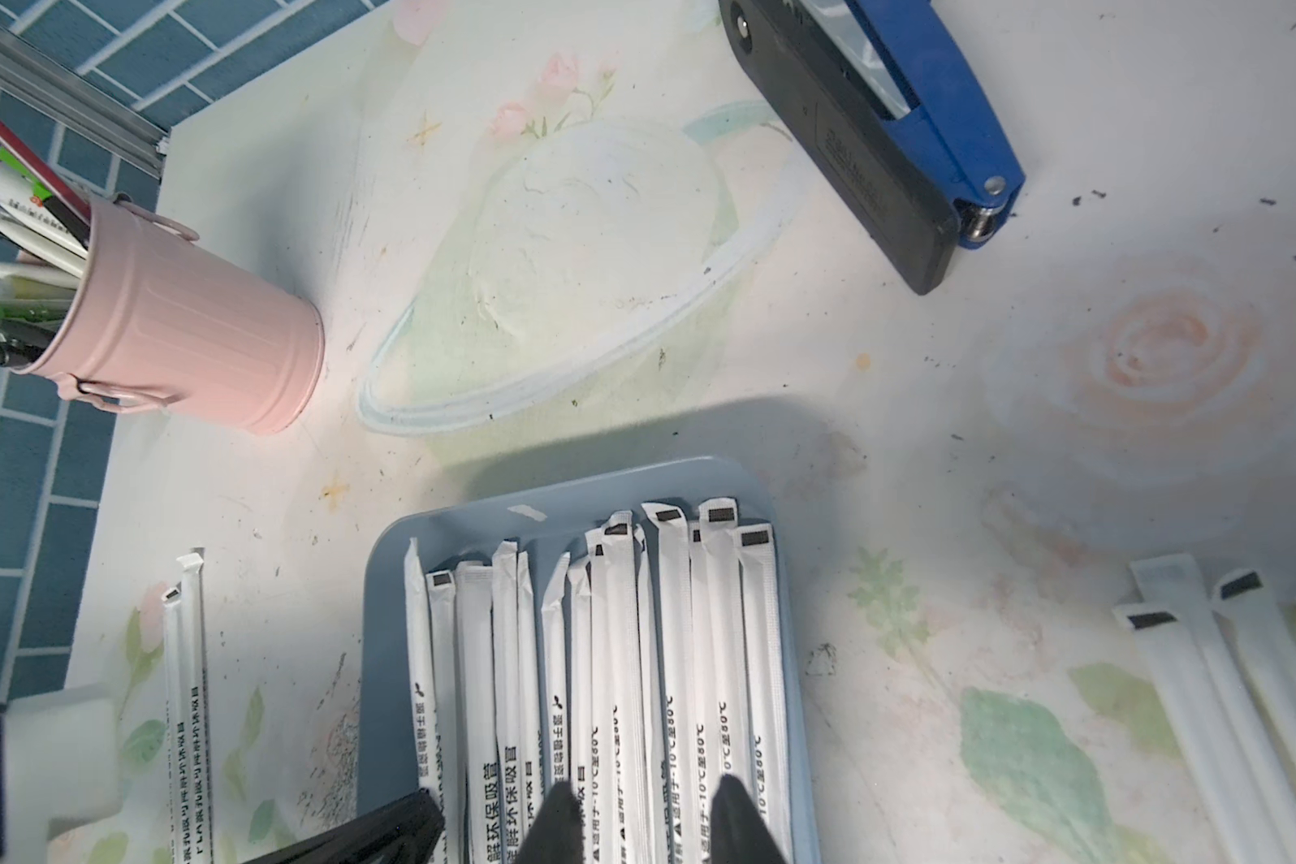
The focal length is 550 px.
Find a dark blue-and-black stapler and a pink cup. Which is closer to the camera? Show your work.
Dark blue-and-black stapler: at (848, 54), depth ≈ 21.0 cm
Pink cup: at (182, 335), depth ≈ 29.1 cm
Depths: 21.0 < 29.1
Closer: dark blue-and-black stapler
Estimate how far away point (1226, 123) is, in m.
0.177
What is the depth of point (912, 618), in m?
0.192
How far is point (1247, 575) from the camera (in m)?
0.158
